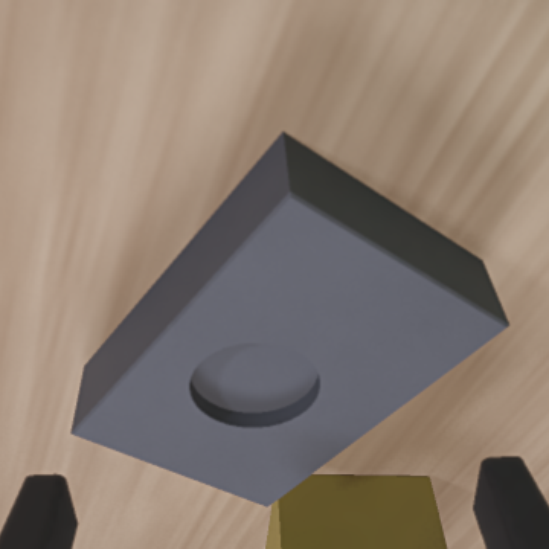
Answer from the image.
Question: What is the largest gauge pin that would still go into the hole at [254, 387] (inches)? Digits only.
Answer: 1.0

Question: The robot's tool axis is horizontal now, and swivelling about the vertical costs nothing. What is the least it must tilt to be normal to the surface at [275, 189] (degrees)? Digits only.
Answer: 0

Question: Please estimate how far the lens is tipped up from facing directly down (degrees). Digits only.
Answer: 41

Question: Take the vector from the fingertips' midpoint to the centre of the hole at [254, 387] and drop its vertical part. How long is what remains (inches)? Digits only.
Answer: 0.4

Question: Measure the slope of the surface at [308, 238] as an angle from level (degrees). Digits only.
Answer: 0

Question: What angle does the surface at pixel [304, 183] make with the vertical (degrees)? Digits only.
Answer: 0

